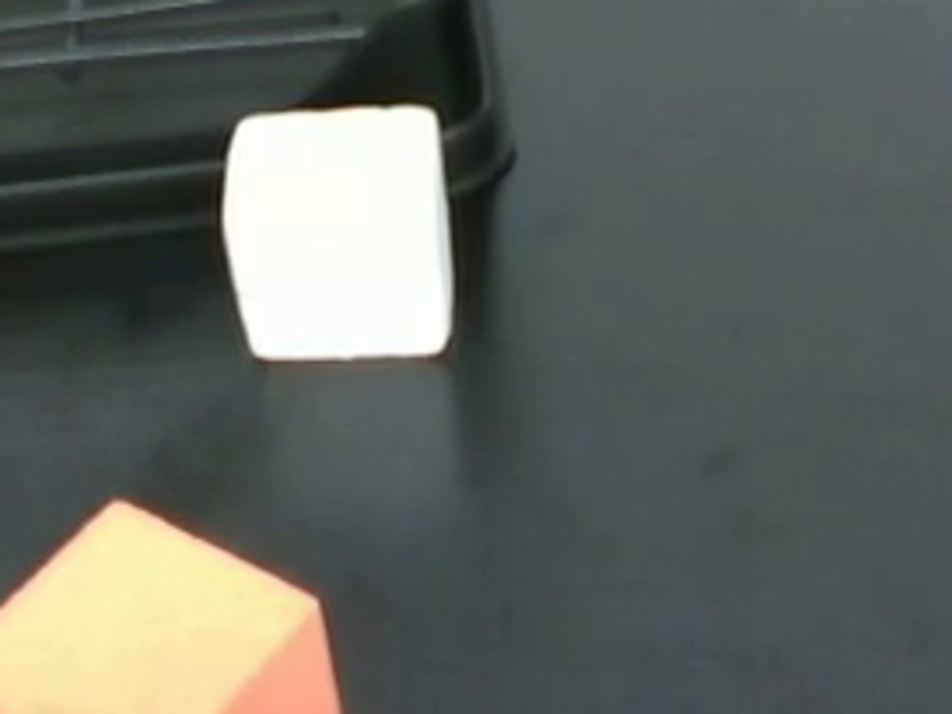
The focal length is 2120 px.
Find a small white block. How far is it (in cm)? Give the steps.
Location: (334, 204)
Edges: (331, 113), (345, 358)
Size in the image = √((345 - 331)² + (358 - 113)²) = 245 px
True size ≈ 4.4 cm
Distance = focal length × true size / size in the image = 2120 × 4.4 / 245 = 38.1 cm
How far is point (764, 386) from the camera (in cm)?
36.7
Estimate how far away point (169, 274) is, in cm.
39.6
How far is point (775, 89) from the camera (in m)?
0.430
